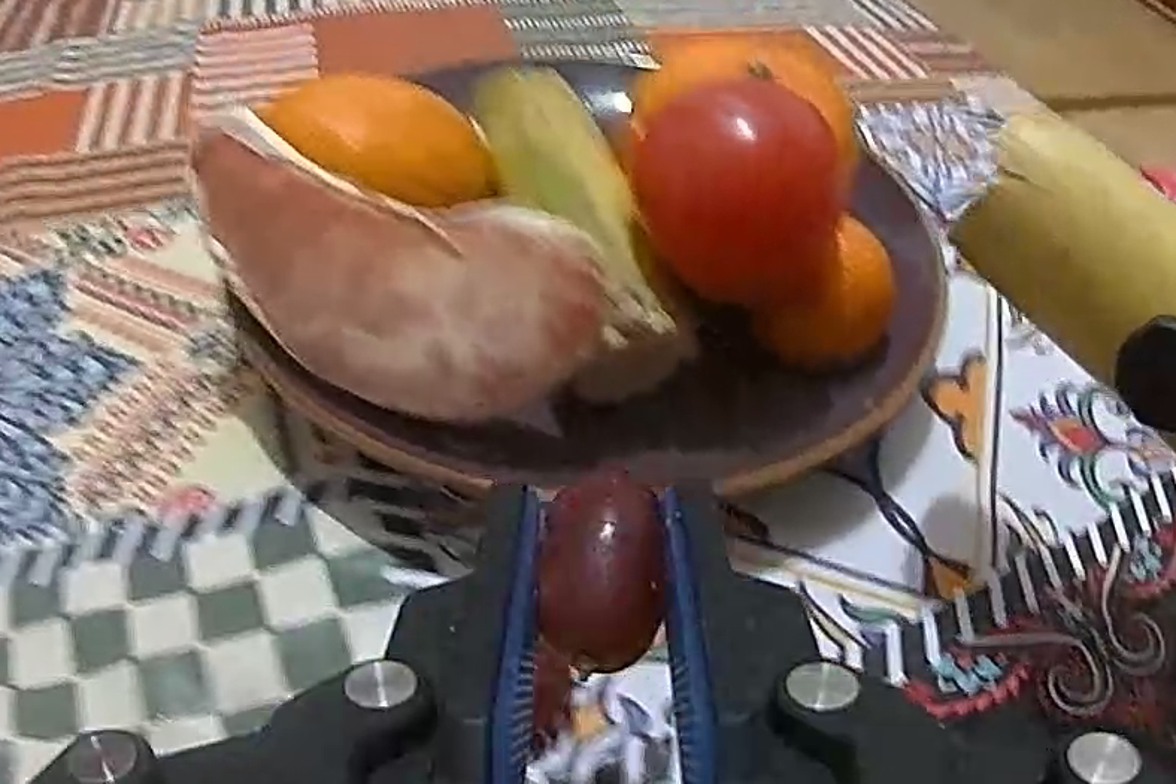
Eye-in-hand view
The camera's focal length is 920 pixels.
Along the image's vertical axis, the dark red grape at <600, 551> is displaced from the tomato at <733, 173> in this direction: down.
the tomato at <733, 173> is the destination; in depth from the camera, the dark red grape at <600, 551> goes farther
